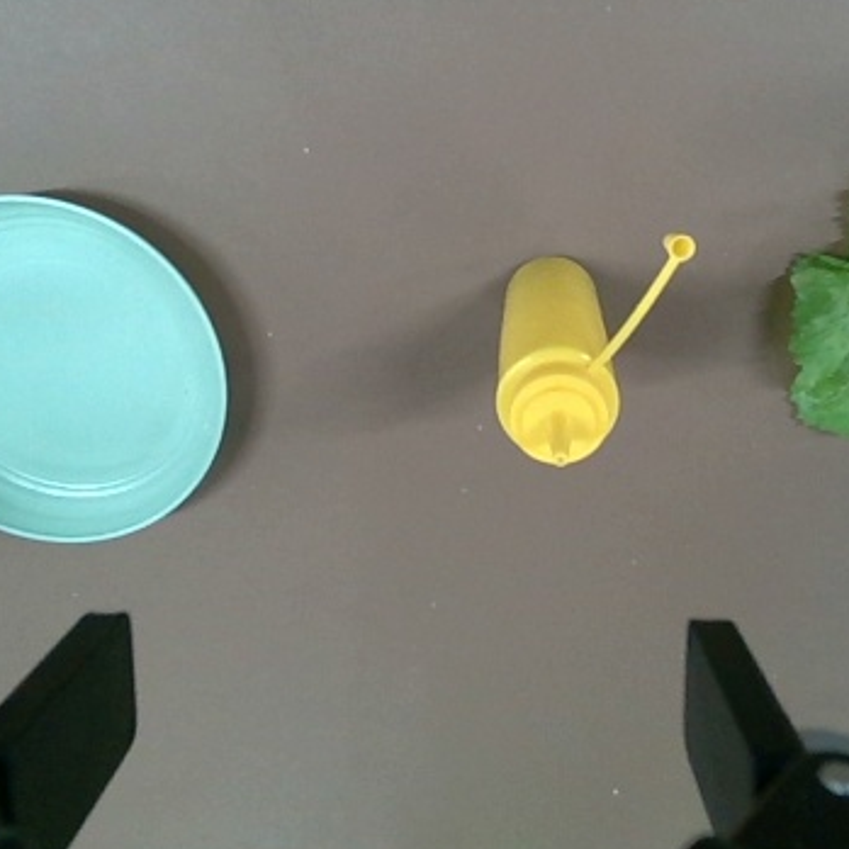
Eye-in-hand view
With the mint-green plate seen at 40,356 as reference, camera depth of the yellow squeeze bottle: closer.
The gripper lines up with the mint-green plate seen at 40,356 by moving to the left.
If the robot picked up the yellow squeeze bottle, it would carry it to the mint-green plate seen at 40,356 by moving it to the left in the frame.
